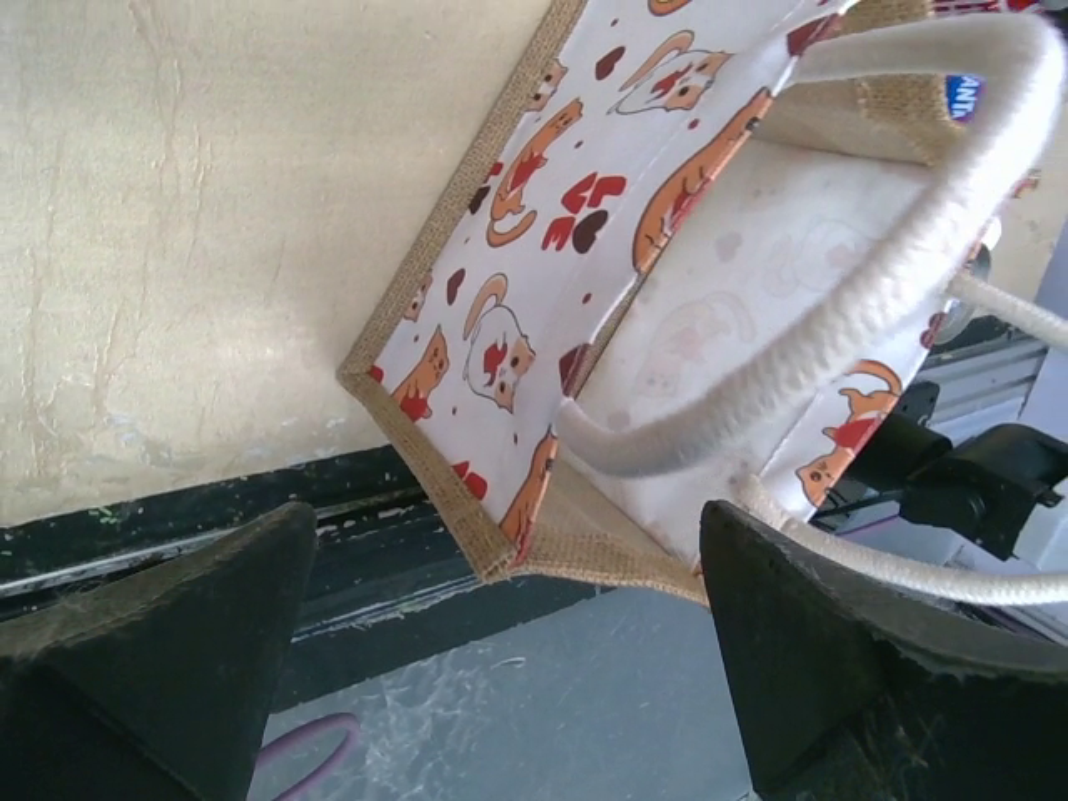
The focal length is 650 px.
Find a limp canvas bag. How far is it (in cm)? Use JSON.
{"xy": [628, 104], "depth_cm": 21.6}
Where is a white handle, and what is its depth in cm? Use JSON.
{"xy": [1007, 49], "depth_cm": 10.4}
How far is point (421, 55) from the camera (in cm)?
26.2
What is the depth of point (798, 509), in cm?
26.6
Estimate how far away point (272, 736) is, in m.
0.357
